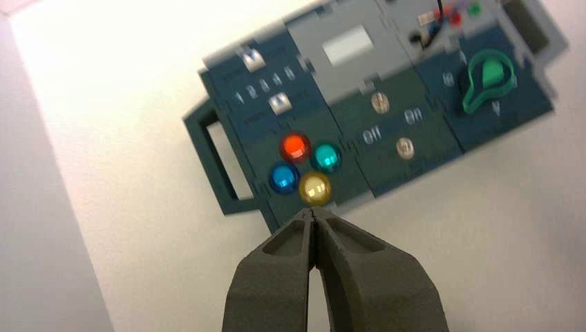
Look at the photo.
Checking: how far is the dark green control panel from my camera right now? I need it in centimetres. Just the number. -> 31.6
